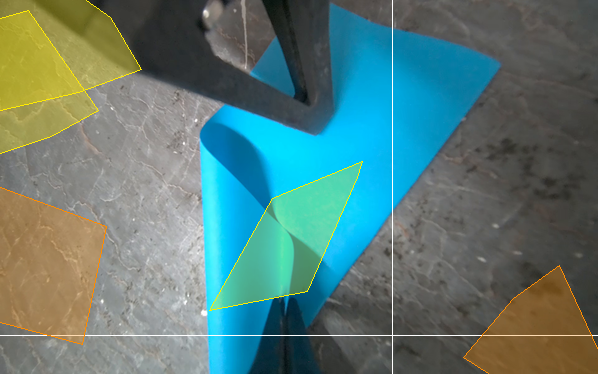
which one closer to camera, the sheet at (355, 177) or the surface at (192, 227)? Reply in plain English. Closer: the sheet at (355, 177)
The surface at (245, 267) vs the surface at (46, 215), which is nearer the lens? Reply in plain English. The surface at (245, 267).
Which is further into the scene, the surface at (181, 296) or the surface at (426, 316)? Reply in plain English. The surface at (181, 296), by depth.
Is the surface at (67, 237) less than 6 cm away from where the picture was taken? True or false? False
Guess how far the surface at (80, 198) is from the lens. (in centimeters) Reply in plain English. The depth is 14 cm.
